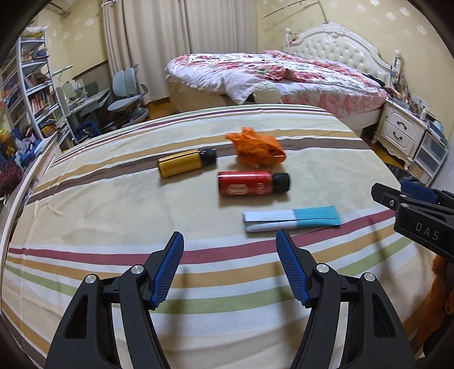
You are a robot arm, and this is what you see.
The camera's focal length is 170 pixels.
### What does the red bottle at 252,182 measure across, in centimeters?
2.3 cm

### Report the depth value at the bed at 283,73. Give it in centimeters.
56.7 cm

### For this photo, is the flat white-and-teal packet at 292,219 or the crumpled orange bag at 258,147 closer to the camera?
the flat white-and-teal packet

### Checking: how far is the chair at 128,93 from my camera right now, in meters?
1.778 m

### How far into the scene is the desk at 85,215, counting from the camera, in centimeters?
16.8 cm

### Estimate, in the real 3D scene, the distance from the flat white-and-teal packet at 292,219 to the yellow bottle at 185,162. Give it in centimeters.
13.1 cm

